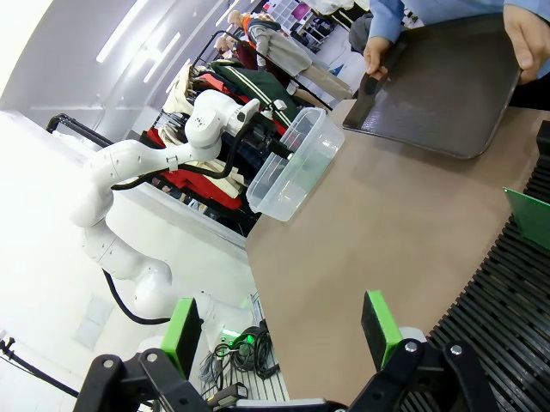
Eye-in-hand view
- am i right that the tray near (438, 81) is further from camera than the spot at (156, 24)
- No.
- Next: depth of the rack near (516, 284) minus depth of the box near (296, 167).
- About -53.5 centimetres.
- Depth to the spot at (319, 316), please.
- About 52.5 centimetres.
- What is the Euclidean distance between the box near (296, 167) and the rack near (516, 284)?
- About 59.8 centimetres.
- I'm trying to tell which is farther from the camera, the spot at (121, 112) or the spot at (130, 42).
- The spot at (121, 112).
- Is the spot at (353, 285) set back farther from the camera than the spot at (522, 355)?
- Yes.
